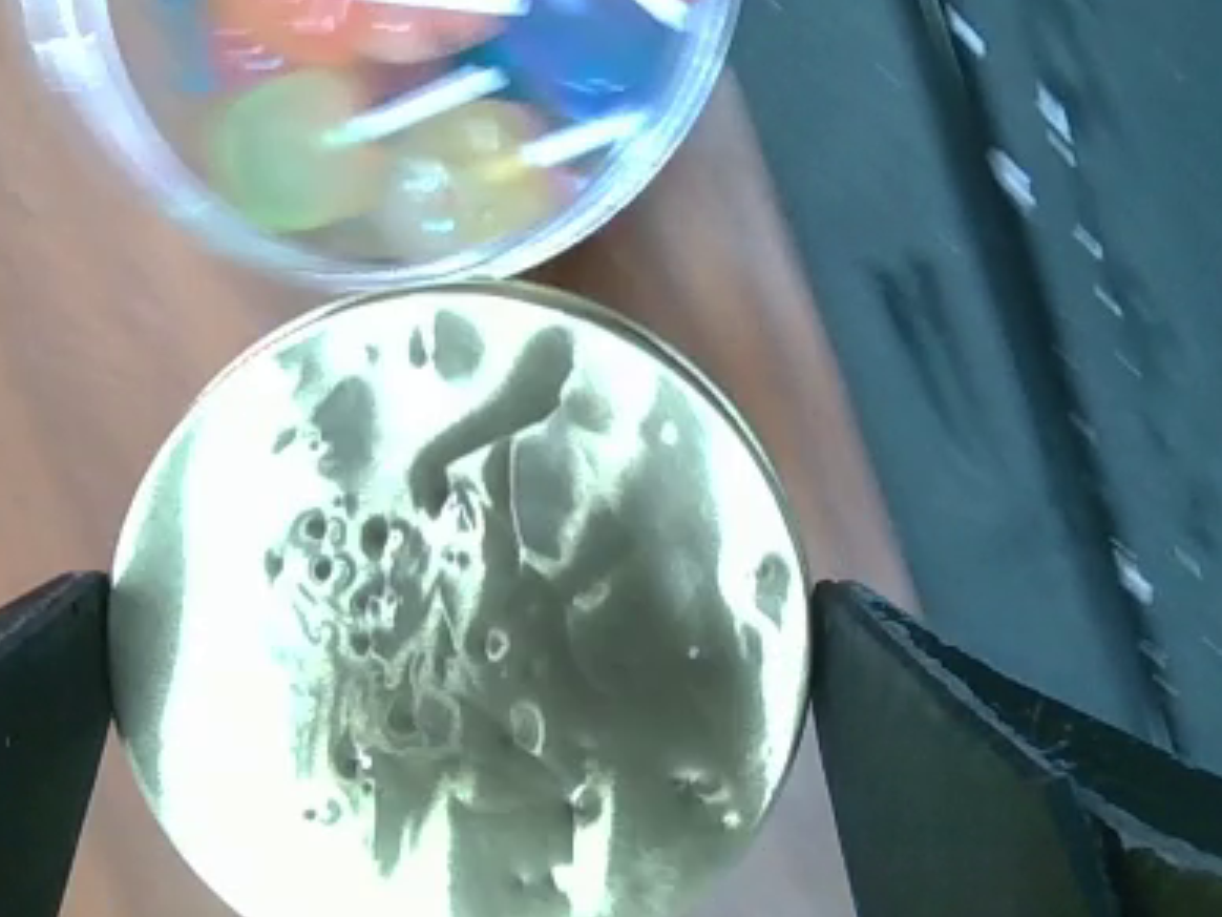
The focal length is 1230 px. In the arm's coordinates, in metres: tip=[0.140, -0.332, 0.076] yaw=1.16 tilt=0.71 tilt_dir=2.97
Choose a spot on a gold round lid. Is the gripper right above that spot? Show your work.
Gold round lid: pixel (464, 644)
Spot straight below the gripper: (462, 606)
Gap right in the picture ≈ 0.005 m
Gap up in the picture ≈ 0.001 m
Picture right, in the arm's axes = (cos(yaw), sin(yaw)) = (cos(1.16), sin(1.16)) = (0.399, 0.917)
Picture up, in the arm's axes = (-sin(yaw), cos(yaw)) = (-0.917, 0.399)
Move = gap right × picture right + gap up × picture up = 0.005 × (0.399, 0.917) + 0.001 × (-0.917, 0.399) = (0.001, 0.005) m
Target = tip + move = (0.140, -0.332) + (0.001, 0.005) = (0.141, -0.327) m
Distance to move = √(0.001² + 0.005²) = 0.005 m
Lined up (within 0.02 m)? 0.005 < 0.02, so yes
